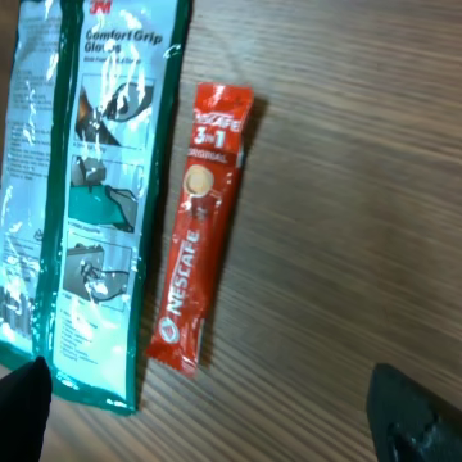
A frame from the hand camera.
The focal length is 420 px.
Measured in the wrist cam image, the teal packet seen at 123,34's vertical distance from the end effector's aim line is 75 mm up.
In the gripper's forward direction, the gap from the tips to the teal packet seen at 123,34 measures 180 mm.
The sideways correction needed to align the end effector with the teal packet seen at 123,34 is 48 mm left.
